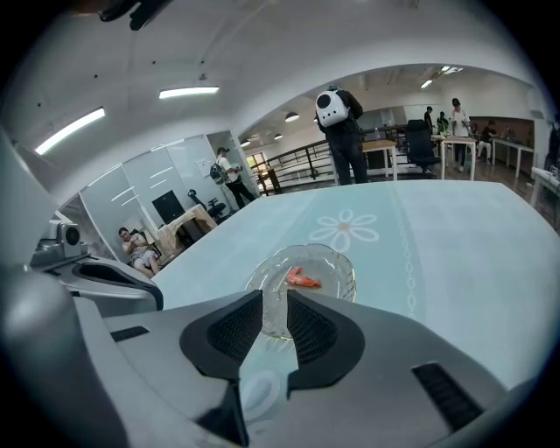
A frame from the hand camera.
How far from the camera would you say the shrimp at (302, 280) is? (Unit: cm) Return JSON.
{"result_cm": 18.5}
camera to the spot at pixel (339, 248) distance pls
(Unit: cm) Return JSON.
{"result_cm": 23.4}
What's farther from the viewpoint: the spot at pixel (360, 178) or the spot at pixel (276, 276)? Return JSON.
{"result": "spot at pixel (360, 178)"}
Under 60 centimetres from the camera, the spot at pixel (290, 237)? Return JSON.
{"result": true}
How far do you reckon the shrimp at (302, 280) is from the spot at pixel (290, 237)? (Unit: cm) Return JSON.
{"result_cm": 14.9}
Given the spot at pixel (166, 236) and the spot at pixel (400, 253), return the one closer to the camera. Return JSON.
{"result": "spot at pixel (400, 253)"}
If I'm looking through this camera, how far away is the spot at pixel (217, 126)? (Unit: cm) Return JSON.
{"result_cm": 292.5}
